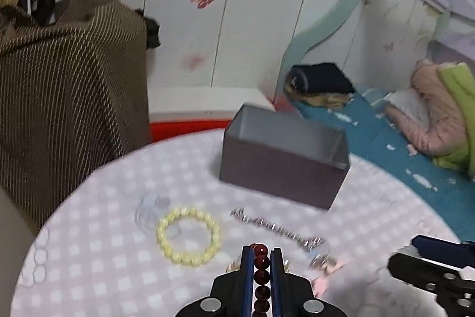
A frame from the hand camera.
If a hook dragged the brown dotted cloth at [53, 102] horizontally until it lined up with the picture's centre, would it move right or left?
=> right
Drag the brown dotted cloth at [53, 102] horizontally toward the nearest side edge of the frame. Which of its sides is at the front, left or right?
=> left
